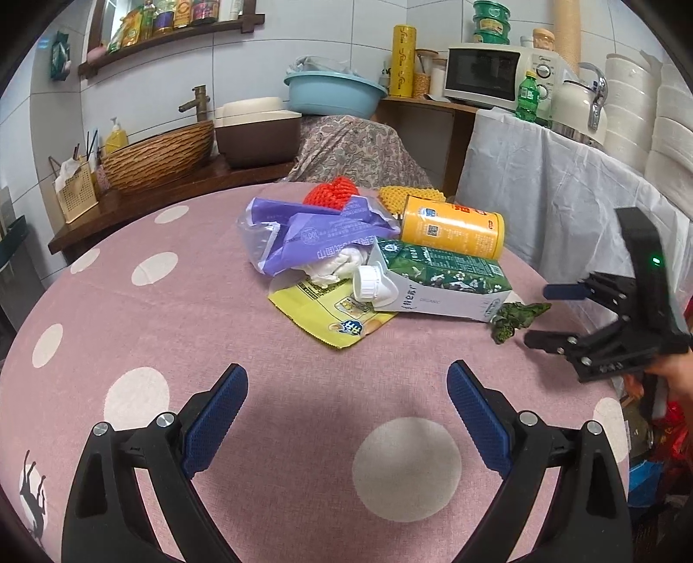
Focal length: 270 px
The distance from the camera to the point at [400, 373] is 18.4 cm.
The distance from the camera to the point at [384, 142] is 72.5 cm.
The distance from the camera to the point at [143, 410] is 13.8 cm.
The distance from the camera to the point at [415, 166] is 87.9 cm.
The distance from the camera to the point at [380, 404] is 16.5 cm.
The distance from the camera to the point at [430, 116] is 95.5 cm.
